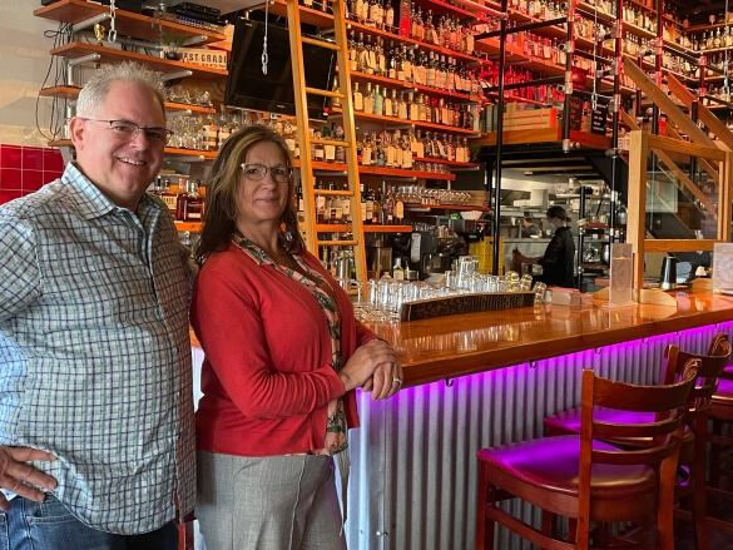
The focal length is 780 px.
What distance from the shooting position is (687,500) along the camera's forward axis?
3423 millimetres

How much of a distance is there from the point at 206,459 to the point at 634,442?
1.48 metres

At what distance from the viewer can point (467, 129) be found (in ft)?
23.6

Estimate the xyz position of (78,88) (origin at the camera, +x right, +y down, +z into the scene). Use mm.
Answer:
(-1655, -1072, 4482)

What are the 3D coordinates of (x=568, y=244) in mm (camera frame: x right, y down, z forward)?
(1942, -290, 7561)

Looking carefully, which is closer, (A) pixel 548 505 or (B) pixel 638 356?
(A) pixel 548 505

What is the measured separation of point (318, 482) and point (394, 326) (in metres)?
1.21

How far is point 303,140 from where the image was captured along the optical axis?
16.6 feet

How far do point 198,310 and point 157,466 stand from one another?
1.11 ft

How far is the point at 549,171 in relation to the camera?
8.88m

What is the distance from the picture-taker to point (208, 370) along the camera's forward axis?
5.69 ft

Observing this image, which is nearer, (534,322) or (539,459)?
(539,459)

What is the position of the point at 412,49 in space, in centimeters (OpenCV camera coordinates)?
(40, -195, 679)

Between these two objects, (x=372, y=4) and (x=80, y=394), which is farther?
(x=372, y=4)

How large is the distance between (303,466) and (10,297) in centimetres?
71

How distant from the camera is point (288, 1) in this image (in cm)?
507

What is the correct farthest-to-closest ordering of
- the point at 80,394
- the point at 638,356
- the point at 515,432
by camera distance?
the point at 638,356
the point at 515,432
the point at 80,394

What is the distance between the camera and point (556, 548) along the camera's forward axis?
2.17 meters

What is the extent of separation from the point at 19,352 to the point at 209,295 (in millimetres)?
387

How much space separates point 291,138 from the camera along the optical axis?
5.66 m

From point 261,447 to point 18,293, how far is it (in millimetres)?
600

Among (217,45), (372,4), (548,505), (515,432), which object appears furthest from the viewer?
(372,4)

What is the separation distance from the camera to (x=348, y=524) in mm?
2351
